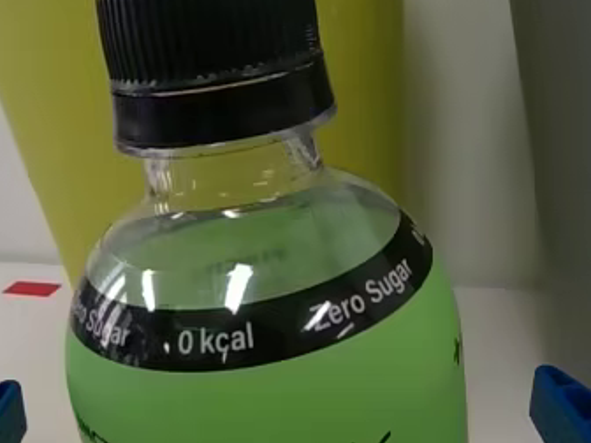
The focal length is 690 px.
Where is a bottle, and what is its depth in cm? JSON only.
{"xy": [271, 421], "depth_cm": 8.1}
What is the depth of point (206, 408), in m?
0.082
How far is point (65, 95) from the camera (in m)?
0.246
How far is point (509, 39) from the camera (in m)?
0.366
